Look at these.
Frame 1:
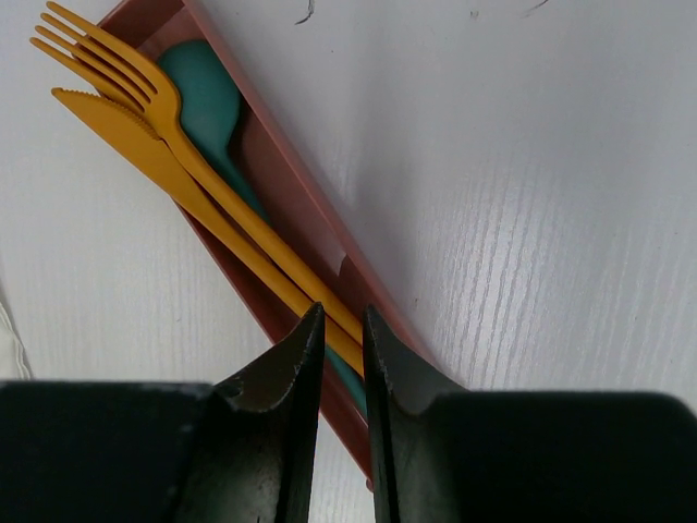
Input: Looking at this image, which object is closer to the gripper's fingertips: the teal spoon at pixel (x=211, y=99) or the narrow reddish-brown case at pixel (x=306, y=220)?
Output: the narrow reddish-brown case
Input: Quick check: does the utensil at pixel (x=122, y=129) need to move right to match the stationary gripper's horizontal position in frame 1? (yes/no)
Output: yes
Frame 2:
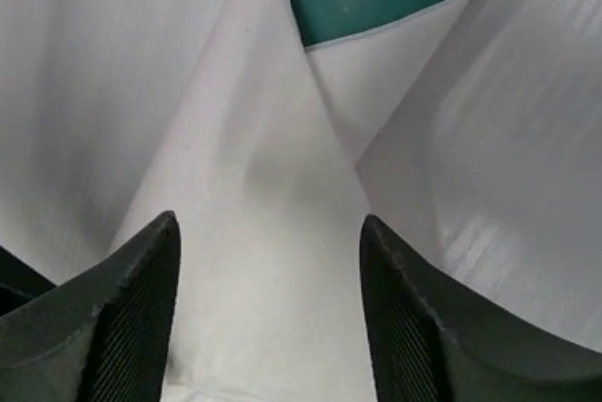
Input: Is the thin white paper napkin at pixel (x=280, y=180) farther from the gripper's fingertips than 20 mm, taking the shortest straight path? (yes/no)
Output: yes
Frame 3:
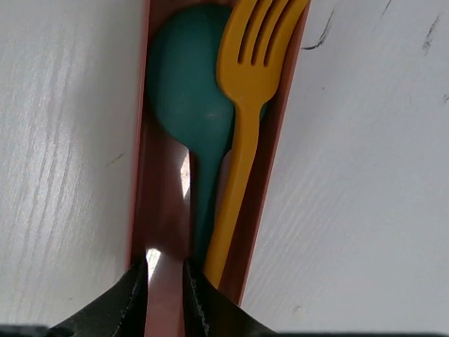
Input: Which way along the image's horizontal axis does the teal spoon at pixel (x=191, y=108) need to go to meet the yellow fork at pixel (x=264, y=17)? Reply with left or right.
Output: right
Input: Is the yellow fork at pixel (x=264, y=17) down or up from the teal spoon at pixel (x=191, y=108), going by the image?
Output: up
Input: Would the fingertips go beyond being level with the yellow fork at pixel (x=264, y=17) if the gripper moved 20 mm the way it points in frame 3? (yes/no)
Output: no
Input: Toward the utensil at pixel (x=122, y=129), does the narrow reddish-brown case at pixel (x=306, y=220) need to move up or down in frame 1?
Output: up
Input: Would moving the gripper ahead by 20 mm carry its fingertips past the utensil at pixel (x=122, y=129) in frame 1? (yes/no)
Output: no
